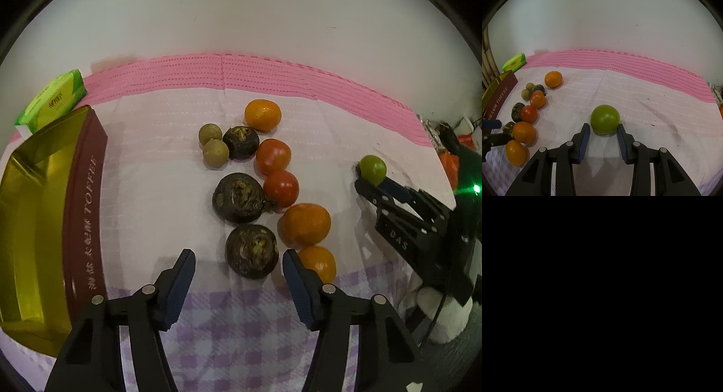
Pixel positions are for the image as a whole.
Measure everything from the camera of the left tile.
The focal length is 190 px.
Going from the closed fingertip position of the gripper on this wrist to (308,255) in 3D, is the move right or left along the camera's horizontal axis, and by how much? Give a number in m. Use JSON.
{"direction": "right", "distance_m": 0.049}

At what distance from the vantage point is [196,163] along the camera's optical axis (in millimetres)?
164

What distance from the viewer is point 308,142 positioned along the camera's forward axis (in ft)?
0.645

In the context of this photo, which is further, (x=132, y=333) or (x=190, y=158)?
(x=190, y=158)

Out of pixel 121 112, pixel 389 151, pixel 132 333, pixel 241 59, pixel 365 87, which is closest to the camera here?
pixel 132 333

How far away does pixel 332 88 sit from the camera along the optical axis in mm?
281

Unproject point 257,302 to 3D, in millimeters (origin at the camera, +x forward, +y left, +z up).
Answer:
(122, -13, -72)

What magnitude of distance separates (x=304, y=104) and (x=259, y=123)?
11.3cm

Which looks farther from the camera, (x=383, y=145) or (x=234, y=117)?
(x=383, y=145)

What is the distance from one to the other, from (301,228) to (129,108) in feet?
0.812

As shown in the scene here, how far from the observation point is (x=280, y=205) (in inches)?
5.66

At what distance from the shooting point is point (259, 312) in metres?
0.119

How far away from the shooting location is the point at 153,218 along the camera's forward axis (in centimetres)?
13.7

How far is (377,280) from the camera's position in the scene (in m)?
0.139

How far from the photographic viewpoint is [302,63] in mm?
305

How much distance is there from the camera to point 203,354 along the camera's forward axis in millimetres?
99

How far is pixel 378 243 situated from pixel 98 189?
29.1cm

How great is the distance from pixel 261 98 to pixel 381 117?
0.950 feet

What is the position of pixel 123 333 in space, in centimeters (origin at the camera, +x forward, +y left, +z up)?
(9.5, 8.9, -9.9)

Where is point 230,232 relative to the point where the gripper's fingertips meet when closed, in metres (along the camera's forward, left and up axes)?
(0.003, 0.006, 0.014)

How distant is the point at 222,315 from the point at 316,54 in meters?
0.475

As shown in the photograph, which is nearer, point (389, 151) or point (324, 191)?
point (324, 191)

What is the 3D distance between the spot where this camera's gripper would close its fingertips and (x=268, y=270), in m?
0.025

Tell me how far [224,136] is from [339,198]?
0.131 m

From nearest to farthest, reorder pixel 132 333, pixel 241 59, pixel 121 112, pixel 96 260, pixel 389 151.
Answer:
pixel 132 333 < pixel 96 260 < pixel 121 112 < pixel 389 151 < pixel 241 59

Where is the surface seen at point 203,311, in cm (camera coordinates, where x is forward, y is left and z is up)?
(11.4, 2.6, -7.6)

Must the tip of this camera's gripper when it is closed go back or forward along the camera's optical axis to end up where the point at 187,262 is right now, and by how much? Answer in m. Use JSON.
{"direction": "back", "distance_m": 0.029}
